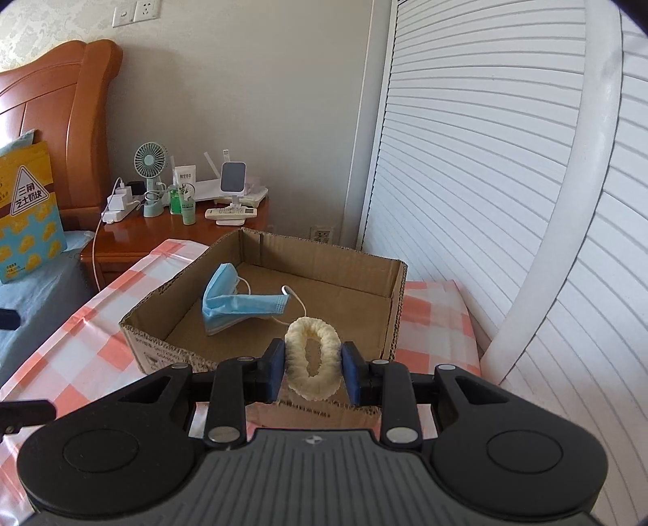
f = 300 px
Q: what's the real distance the point at (539, 298) to the point at (106, 202)
I need it in millimetres. Leave out the unit.
A: 1036
Q: If I'm looking through this camera, how far away is the point at (97, 121) in millimetres? Leave out the unit.
A: 616
Q: Camera distance of the point at (158, 179) in millimetres? Leave out the unit.
A: 756
Q: The point at (124, 66) from the point at (84, 283), distance in millimetres? Leave out the unit.
A: 712
Q: What's the camera depth reading for the point at (539, 298) in millimetres? Leave out the unit.
A: 264
Q: For this image, determine the depth of the point at (124, 66). I need it in millimetres. Leave out the unit.
A: 662
Q: Straight-line distance, the point at (434, 466) to the point at (158, 179) in millimetres? Leave out the unit.
A: 910
